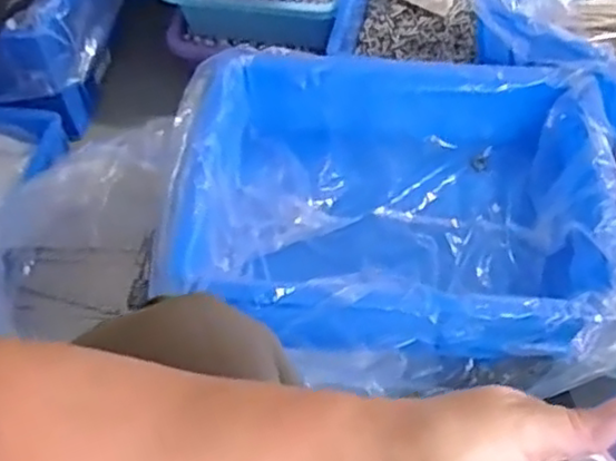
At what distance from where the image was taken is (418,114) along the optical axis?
83.5 cm

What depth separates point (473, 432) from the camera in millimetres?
308

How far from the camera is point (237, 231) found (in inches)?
32.69

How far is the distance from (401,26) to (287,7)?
178mm

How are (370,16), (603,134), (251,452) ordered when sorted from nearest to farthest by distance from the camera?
(251,452)
(603,134)
(370,16)

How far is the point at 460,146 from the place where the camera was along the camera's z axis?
0.86 m

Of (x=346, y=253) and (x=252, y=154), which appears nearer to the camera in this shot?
(x=346, y=253)

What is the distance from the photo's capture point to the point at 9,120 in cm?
113.2

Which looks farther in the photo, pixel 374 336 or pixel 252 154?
pixel 252 154

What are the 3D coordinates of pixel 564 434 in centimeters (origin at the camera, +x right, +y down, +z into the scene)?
(11.4, 9.1, 31.3)

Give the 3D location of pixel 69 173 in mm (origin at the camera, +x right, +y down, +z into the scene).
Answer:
(-287, -68, 943)

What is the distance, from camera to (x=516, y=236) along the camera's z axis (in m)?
0.78

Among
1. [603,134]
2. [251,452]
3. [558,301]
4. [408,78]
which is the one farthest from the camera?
[408,78]

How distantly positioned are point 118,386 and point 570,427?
0.20 m

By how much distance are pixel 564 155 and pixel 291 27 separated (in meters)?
0.50

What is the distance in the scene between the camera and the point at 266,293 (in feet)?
2.14

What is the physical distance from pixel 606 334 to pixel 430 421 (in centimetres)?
36.5

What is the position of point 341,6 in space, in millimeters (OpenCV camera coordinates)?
(51, -320, 1071)

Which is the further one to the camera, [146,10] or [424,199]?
[146,10]

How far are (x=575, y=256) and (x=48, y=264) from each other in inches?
25.01

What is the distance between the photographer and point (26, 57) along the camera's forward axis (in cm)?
109.2

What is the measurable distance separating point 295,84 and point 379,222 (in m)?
0.18

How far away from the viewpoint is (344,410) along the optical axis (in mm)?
335
